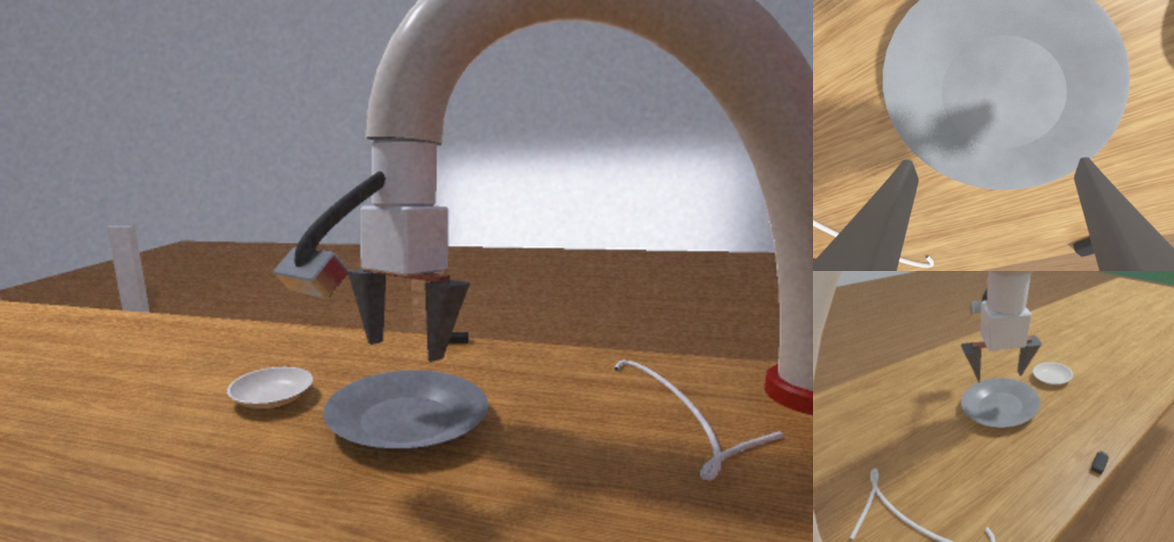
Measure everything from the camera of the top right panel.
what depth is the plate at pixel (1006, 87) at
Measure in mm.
170 millimetres.
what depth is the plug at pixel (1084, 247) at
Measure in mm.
279 millimetres.
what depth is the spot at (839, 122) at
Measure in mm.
198 millimetres.
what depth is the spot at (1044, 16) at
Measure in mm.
135 millimetres.
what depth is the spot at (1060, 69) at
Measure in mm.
160 millimetres.
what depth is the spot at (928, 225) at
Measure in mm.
282 millimetres.
